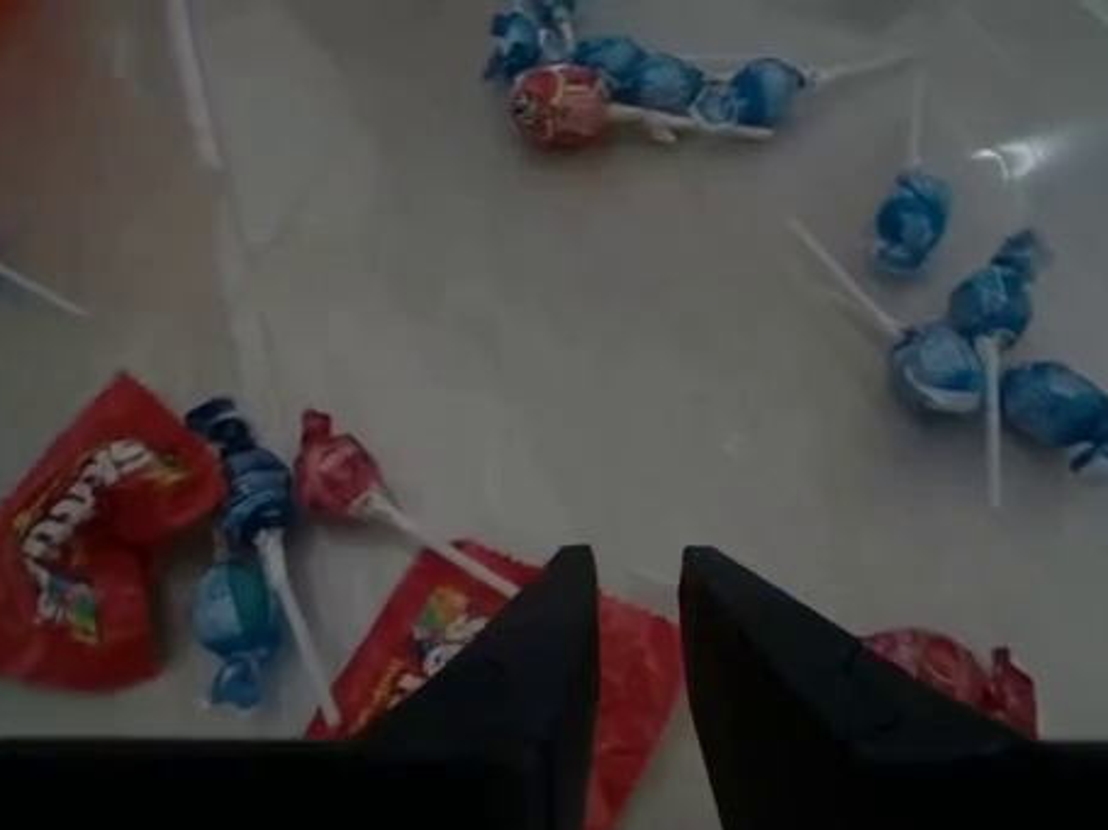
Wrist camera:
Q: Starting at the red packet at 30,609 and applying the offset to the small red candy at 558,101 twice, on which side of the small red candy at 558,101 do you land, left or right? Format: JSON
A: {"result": "right"}
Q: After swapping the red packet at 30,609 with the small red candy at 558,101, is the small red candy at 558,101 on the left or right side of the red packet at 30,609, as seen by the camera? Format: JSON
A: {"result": "left"}
